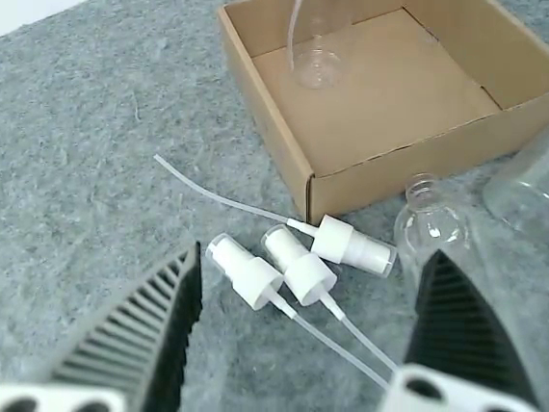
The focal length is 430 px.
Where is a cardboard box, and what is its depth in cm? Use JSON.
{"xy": [422, 156], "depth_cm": 24.6}
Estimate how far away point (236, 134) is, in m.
0.327
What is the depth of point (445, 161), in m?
0.260
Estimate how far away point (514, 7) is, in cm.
36.6
